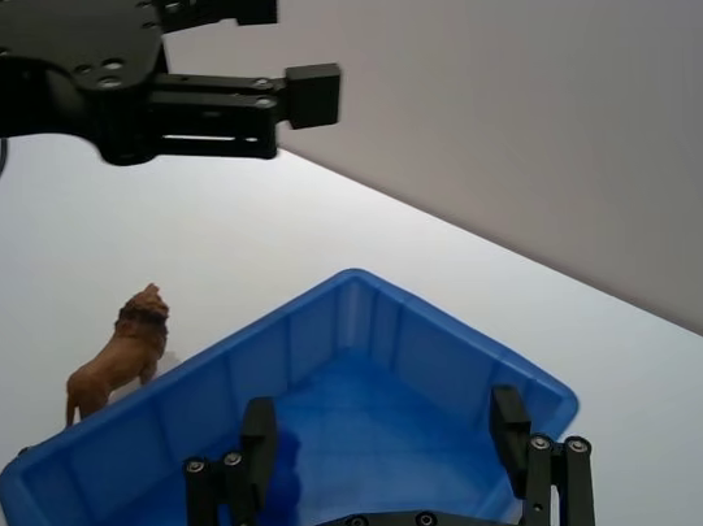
Between the spot at (285, 186) and the spot at (619, 420), what's closest to the camera? spot at (619, 420)
Between the spot at (690, 518) and the spot at (181, 150), which is further from where the shot was taken? spot at (690, 518)
Please tell me the depth of the spot at (396, 98) as seen from the camera. Measure in centimetres. 56.6
